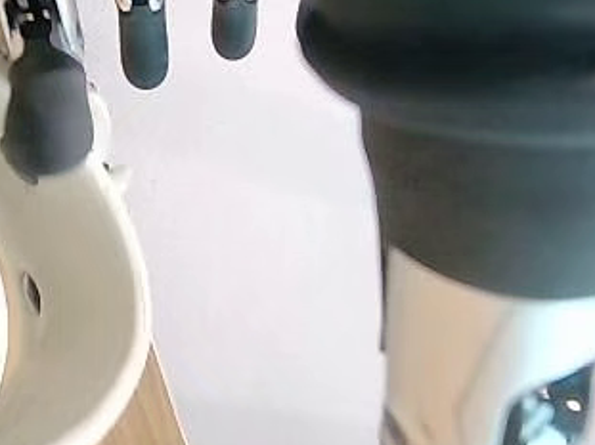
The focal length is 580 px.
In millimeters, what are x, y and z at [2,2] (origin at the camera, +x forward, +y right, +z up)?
(116, -65, 49)

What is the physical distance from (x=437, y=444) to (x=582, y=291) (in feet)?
0.091

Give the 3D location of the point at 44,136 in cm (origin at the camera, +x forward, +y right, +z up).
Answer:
(8.5, -3.9, 1.3)

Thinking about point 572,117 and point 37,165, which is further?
point 37,165

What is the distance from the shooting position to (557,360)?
0.245 feet

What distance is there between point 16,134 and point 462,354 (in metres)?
0.069

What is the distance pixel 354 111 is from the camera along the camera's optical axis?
0.856 ft

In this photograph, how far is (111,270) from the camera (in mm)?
101

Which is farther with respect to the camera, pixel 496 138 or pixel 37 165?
pixel 37 165

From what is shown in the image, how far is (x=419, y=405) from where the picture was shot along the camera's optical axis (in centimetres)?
8.1

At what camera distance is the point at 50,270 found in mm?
114

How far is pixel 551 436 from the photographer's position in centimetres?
8.2

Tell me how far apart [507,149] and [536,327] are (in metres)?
0.023

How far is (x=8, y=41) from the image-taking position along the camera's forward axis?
0.370 ft

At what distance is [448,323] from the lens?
0.073m

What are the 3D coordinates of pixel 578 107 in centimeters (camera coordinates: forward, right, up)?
(5.6, 2.4, 1.1)

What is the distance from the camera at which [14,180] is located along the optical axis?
116 mm

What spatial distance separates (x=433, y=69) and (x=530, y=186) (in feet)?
0.049

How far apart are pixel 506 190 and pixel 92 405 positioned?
0.228 ft

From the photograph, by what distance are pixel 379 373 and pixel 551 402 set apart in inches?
8.11
